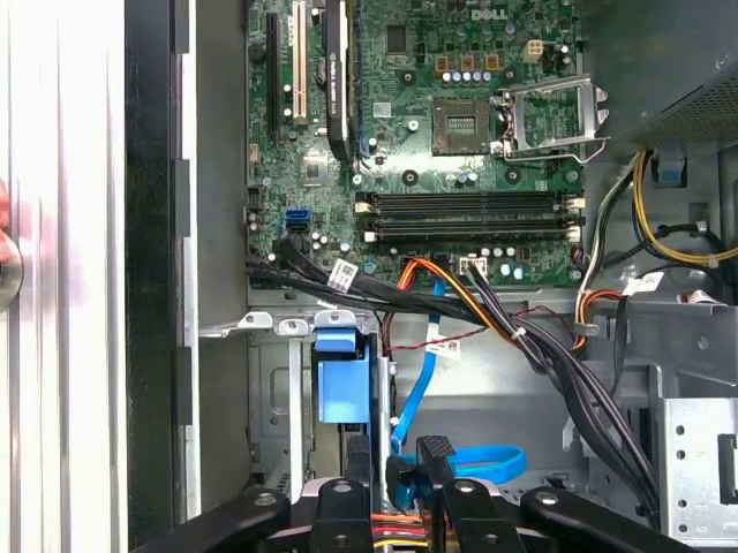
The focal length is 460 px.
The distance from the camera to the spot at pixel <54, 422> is 14.2 inches.
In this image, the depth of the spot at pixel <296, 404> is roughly 7.8 inches.
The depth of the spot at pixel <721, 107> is 9.7 inches.
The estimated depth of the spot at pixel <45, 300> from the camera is 14.3 inches.
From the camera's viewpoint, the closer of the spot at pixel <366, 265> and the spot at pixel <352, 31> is the spot at pixel <352, 31>.
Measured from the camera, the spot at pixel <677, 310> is 8.8 inches away.
